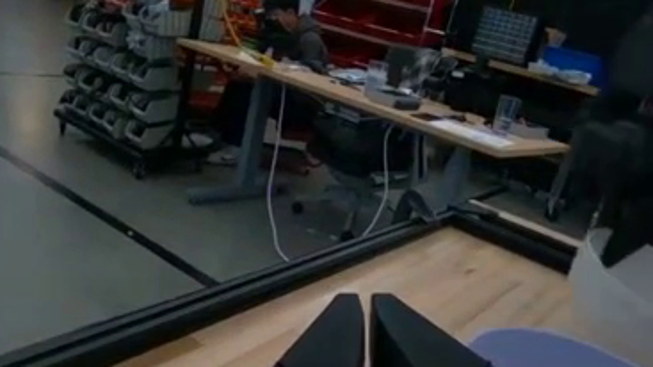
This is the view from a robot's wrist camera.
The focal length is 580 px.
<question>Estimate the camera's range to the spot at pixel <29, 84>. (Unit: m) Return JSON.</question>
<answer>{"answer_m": 4.093}</answer>
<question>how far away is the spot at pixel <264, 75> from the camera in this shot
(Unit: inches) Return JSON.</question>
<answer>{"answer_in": 101.4}</answer>
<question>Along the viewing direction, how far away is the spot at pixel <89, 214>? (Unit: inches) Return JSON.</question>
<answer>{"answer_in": 94.6}</answer>
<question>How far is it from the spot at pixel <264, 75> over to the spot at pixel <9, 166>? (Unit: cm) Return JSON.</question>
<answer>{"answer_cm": 127.8}</answer>
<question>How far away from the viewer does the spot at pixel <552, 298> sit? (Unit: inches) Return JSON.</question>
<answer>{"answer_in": 25.8}</answer>
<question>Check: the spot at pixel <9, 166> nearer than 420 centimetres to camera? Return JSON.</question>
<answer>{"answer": true}</answer>
